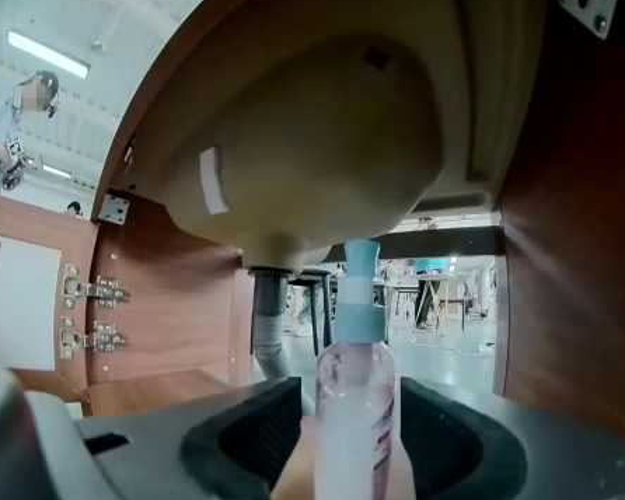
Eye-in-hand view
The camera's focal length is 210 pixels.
Input: What is the depth value of the surface at column 345, row 122? Roughly is fine.
Output: From where the picture was taken, the surface at column 345, row 122 is about 13 cm away.
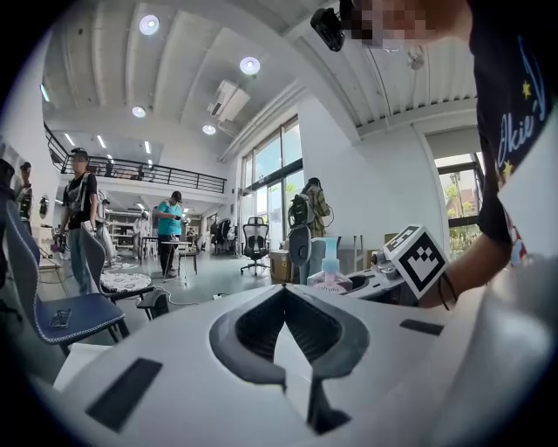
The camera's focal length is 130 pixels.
Input: What is the depth value of the surface at column 336, row 192? Roughly is fine.
Output: From where the picture was taken, the surface at column 336, row 192 is about 223 cm away.
